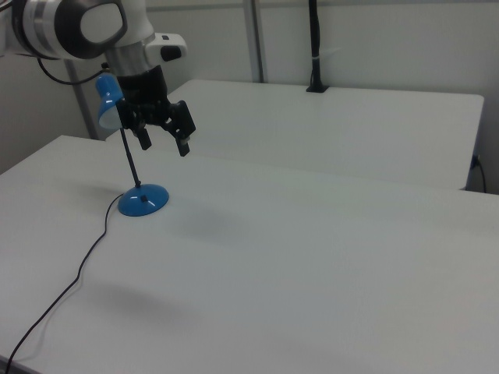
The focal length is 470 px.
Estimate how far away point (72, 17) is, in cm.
62.7
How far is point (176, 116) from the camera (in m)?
0.800
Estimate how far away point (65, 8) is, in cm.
62.4
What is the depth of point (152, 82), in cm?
77.9
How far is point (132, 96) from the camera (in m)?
0.786
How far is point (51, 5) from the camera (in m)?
0.630
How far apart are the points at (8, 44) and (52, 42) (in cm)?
8.8
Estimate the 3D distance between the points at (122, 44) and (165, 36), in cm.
8.7
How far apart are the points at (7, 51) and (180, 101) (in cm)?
26.7
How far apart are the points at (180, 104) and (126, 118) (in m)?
0.130
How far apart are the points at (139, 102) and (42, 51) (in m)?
0.166
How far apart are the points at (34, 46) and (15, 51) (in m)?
0.042
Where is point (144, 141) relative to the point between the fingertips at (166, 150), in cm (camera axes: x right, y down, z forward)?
-4.3, -1.8, 0.9
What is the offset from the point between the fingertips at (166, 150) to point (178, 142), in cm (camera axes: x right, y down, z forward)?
2.9, -1.0, -4.7
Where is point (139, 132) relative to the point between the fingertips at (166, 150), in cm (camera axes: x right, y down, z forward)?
-5.0, -3.5, -0.5
